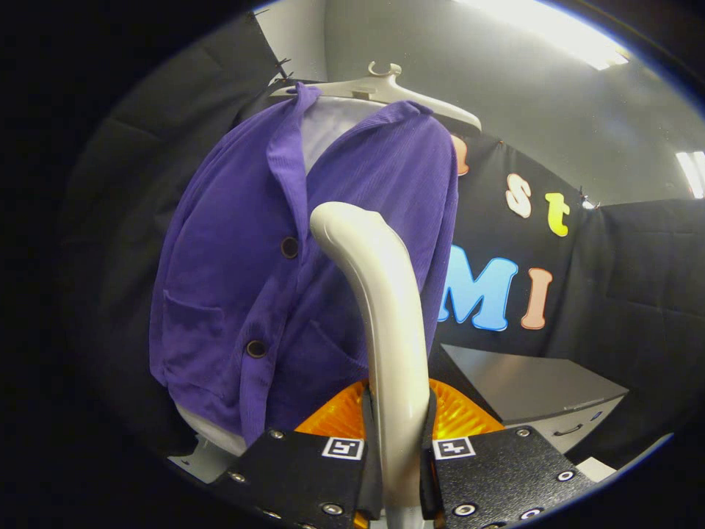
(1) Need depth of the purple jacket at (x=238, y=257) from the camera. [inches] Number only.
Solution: 9.5
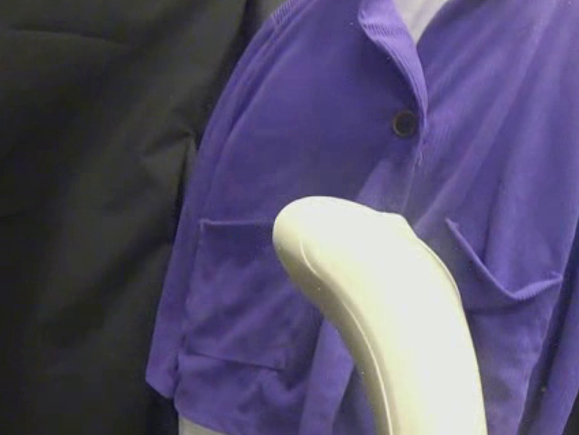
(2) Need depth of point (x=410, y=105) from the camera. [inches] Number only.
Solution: 12.8
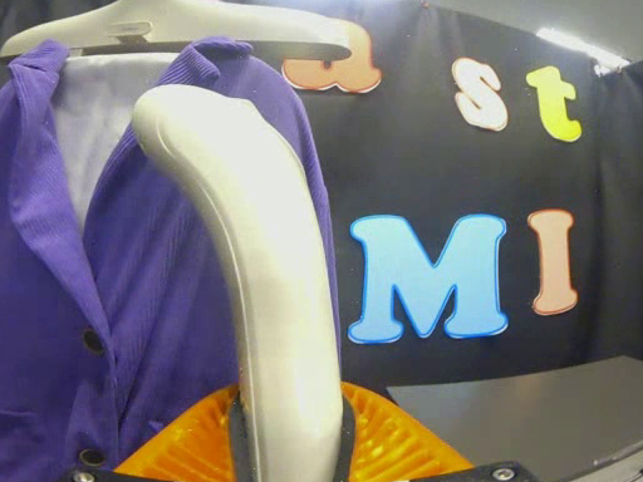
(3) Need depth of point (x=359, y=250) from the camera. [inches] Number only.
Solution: 31.5
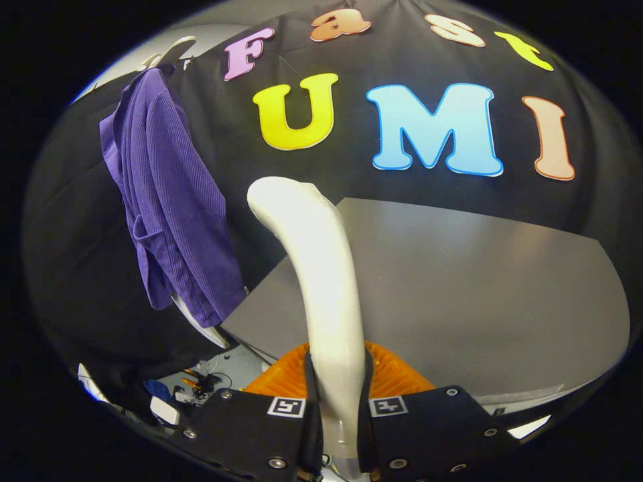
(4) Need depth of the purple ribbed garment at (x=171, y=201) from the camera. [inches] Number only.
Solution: 9.4
